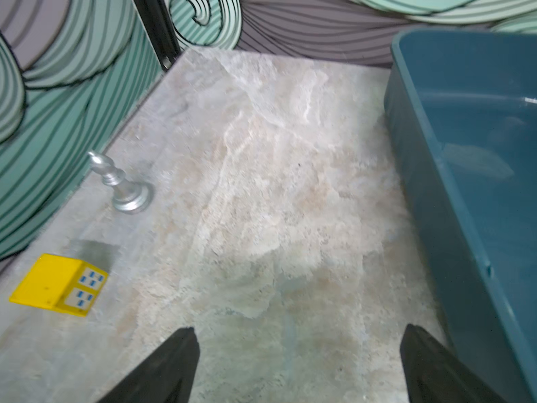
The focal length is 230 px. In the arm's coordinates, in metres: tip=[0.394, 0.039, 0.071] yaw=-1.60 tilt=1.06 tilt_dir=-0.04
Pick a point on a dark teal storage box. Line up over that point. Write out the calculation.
Dark teal storage box: pixel (507, 109)
Spot straight below the gripper: (297, 348)
Error right in the image ≈ 0.264 m
Error up in the image ≈ 0.243 m
Image right, in the arm's axes = (cos(yaw), sin(yaw)) = (cos(-1.60), sin(-1.60)) = (-0.029, -1.000)
Image up, in the arm's axes = (-sin(yaw), cos(yaw)) = (1.000, -0.029)
Move = error right * image right + error up * image up = 0.264 * (-0.029, -1.000) + 0.243 * (1.000, -0.029) = (0.235, -0.271) m
New position = tip + move = (0.394, 0.039) + (0.235, -0.271) = (0.629, -0.232) m
Distance to move = sqrt(0.235^2 + (-0.271)^2) = 0.359 m
Lined up before the move (within 0.02 m)? 0.359 >= 0.02, so no
